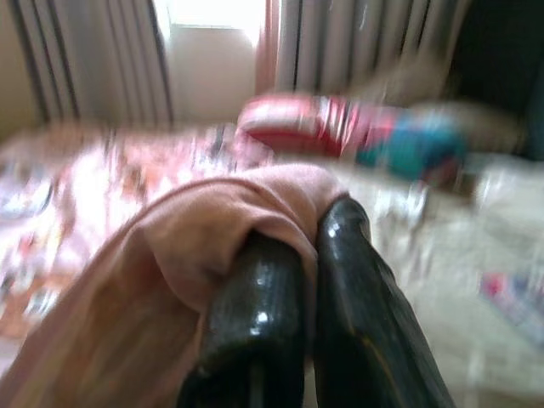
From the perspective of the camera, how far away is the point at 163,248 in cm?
7.6

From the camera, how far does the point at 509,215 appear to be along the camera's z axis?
87.9 cm

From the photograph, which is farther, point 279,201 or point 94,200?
point 94,200

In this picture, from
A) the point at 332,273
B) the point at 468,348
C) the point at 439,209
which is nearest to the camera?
the point at 332,273

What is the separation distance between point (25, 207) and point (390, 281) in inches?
38.25

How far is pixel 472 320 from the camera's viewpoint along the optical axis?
655mm

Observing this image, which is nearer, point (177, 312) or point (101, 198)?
point (177, 312)

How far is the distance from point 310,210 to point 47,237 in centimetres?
78.6

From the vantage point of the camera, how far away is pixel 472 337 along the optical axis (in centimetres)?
61.8

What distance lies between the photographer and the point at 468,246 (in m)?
0.894

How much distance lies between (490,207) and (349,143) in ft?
1.605

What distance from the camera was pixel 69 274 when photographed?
607 mm

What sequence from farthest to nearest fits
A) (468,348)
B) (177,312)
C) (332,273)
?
1. (468,348)
2. (177,312)
3. (332,273)

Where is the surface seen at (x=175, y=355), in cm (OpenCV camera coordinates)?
(-2.2, 3.7, 8.1)

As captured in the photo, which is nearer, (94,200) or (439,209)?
(94,200)

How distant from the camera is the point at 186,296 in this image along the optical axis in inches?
3.01

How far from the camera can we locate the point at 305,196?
0.263 ft

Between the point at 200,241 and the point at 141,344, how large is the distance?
36 millimetres

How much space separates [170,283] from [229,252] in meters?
0.019

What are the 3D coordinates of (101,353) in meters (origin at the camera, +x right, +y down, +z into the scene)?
(-0.044, 0.040, 0.090)

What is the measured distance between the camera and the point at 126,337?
3.49 inches

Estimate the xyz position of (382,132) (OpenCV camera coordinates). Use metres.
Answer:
(0.390, -0.240, 1.151)

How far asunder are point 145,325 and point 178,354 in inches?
0.54
